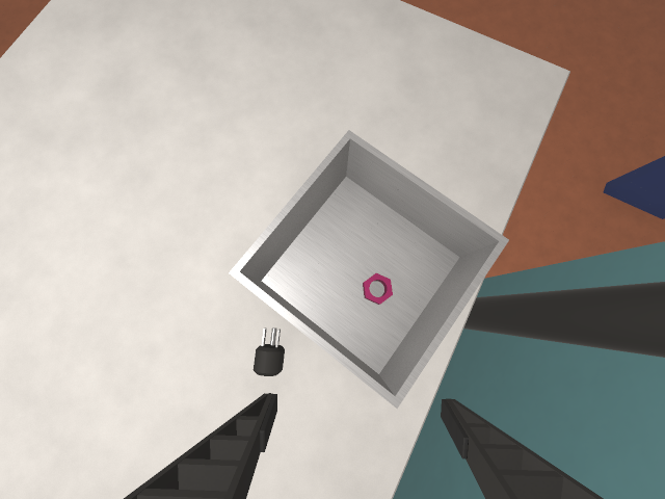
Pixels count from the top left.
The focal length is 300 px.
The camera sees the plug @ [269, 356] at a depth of twenty-five centimetres.
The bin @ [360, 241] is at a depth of thirty centimetres.
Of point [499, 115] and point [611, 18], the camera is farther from point [611, 18].
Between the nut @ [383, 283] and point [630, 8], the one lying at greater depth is point [630, 8].
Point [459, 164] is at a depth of thirty-two centimetres.
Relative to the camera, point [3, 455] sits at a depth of twenty-seven centimetres.
